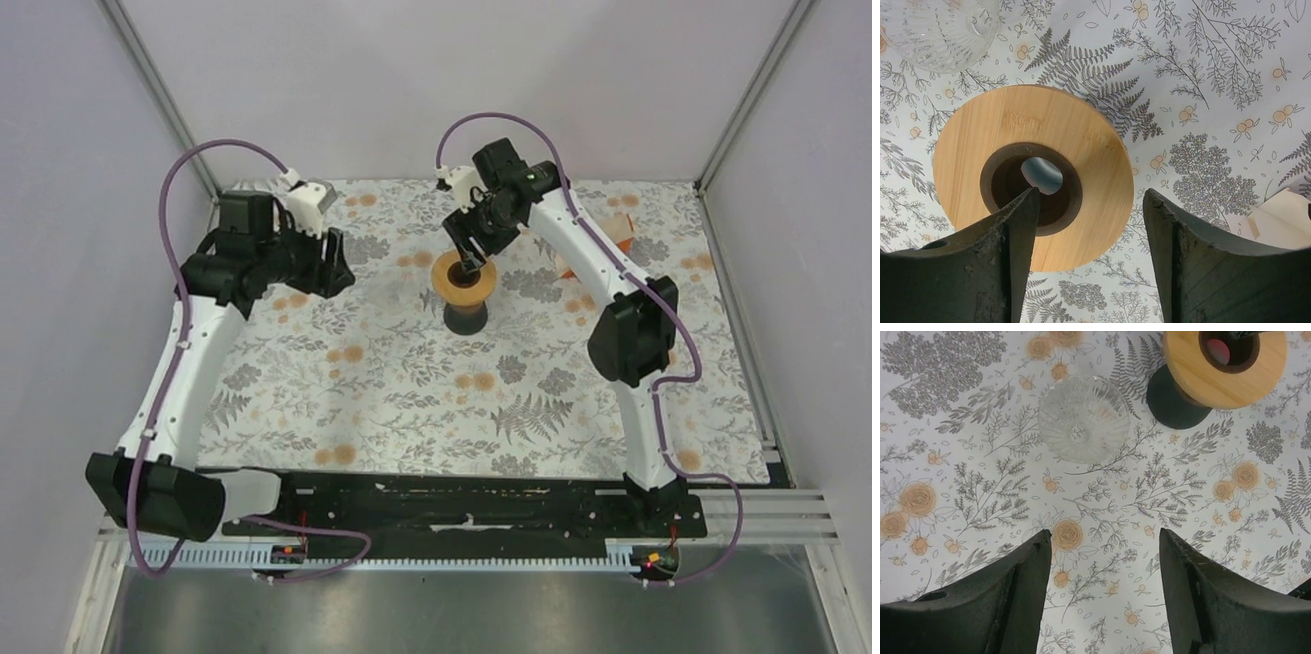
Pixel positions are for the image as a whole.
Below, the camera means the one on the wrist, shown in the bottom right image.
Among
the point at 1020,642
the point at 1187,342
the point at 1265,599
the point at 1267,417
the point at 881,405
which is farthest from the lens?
the point at 1267,417

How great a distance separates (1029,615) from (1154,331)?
1.391 feet

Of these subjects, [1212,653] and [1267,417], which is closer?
[1212,653]

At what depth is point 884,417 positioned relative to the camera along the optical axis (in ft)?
1.235

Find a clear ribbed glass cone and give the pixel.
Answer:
(1084, 420)

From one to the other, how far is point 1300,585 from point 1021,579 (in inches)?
18.78

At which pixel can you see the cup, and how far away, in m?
(1171, 401), 0.368 m

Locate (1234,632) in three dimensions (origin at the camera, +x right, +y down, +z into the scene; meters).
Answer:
(0.028, 0.028, 0.061)

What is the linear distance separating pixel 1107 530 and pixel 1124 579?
6.8cm

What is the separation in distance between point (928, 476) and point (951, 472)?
2.7cm

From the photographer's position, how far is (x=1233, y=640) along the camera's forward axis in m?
0.061

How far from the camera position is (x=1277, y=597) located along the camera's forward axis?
0.071m

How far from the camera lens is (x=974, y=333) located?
15.50 inches

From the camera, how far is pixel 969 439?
387 mm

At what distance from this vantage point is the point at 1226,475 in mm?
426

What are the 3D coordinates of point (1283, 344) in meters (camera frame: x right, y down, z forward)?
(0.178, -0.141, 0.286)

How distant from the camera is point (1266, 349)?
11.14 inches

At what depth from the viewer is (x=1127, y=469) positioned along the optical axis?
1.344 feet

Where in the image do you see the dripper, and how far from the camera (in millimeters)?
(1247, 372), 279 millimeters

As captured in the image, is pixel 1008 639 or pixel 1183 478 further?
pixel 1183 478
